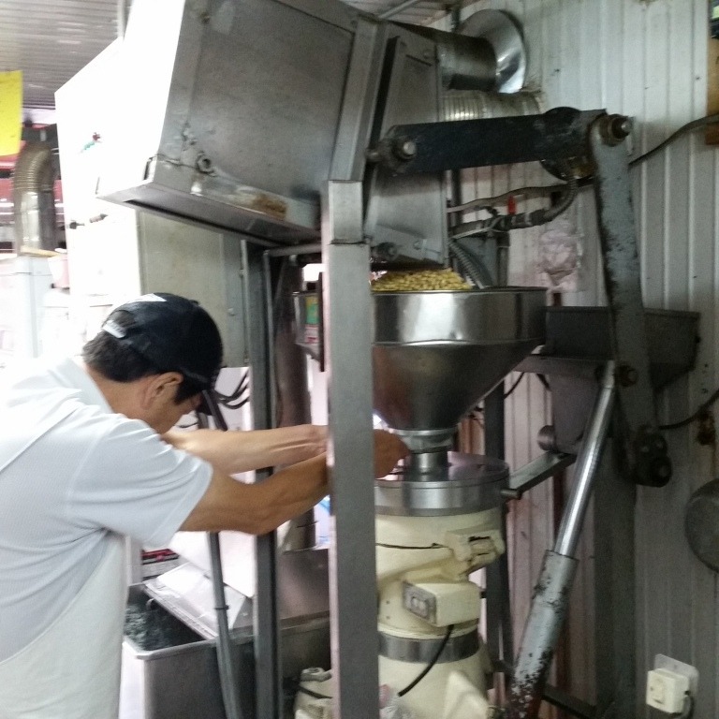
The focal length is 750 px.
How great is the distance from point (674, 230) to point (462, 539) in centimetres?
83

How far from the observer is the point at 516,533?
2.15m

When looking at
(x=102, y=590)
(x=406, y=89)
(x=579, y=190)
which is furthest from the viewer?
(x=579, y=190)

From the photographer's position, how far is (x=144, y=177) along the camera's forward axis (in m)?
1.21

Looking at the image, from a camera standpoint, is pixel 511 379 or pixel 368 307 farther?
pixel 511 379

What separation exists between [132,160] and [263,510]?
633 mm

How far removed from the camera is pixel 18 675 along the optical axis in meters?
1.17

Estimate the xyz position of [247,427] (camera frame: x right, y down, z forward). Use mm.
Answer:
(-329, 199, 2193)

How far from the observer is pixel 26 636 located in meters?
1.17

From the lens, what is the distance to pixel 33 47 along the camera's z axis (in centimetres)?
241

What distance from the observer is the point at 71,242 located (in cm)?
205

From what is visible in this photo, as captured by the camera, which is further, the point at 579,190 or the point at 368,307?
the point at 579,190

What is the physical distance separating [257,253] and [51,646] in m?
0.91

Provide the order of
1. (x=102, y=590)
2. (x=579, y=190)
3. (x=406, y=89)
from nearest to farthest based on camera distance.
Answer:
(x=102, y=590), (x=406, y=89), (x=579, y=190)

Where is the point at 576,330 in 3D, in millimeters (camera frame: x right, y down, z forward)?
(469, -64, 1614)

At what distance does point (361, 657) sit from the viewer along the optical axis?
48.9 inches

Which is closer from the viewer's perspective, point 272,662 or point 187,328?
point 187,328

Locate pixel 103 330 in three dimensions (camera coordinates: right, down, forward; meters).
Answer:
(-0.44, -0.05, 1.28)

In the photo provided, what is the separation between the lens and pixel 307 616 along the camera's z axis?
176cm

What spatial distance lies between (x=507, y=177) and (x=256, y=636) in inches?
53.4

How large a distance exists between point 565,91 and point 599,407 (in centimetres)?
92

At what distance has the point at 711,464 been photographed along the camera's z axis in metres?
1.60

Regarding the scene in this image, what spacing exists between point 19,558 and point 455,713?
0.83 m
